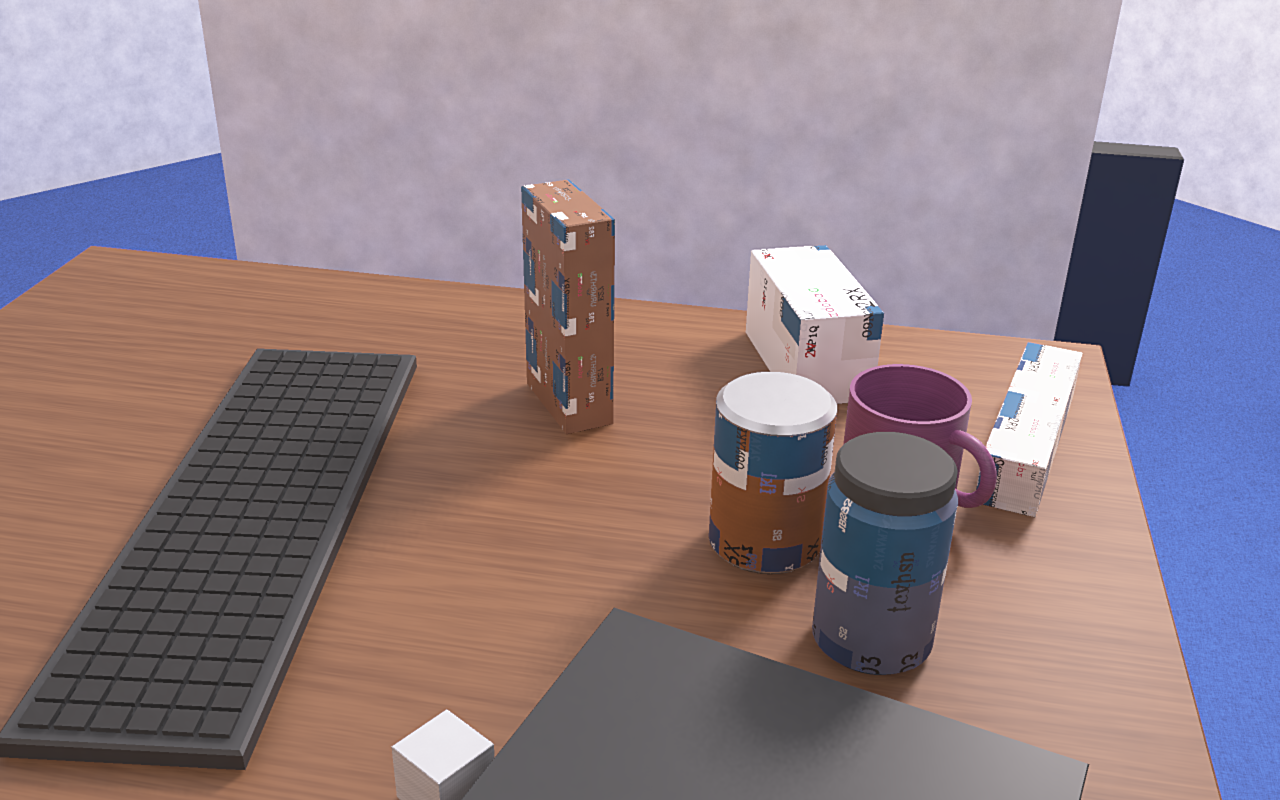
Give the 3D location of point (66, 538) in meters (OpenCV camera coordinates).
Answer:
(-0.371, 0.090, 0.826)

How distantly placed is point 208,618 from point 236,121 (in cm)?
87.9

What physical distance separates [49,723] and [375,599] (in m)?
0.192

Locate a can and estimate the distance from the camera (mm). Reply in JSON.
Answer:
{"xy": [771, 471], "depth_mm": 764}

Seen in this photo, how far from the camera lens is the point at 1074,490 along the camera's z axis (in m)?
0.896

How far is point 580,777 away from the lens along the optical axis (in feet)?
1.985

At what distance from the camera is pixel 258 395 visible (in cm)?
96.2

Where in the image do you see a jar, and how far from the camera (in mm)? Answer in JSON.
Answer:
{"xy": [884, 552], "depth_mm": 679}

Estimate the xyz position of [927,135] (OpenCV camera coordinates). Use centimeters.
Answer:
(29.8, -27.4, 132.1)

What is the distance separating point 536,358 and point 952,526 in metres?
0.392

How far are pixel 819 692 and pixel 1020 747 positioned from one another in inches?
3.99

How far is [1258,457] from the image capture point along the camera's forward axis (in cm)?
260.1

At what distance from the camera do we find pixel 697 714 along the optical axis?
64.3 centimetres

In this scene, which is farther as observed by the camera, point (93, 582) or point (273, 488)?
point (273, 488)

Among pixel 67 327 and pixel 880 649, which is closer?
pixel 880 649

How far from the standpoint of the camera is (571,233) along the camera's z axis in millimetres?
870

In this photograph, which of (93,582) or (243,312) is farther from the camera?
(243,312)

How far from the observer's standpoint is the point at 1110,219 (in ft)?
8.750

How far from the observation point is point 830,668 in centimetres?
73.3
